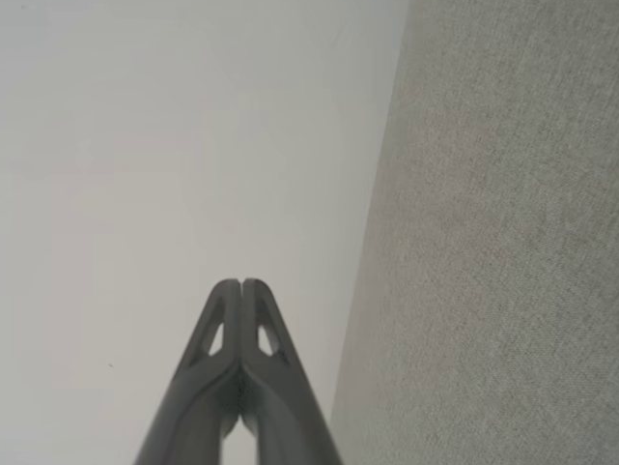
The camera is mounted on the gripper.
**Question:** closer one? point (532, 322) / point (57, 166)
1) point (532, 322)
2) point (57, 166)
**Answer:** 1)

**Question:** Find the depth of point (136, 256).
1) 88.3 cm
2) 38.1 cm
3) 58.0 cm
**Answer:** 3)

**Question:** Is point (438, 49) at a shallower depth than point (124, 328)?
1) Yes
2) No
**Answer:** 1)

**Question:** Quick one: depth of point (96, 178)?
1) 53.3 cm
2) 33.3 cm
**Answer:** 1)

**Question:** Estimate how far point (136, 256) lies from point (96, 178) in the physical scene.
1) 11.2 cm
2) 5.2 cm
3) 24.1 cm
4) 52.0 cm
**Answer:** 1)

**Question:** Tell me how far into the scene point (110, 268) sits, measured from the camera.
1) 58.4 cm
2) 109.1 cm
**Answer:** 1)

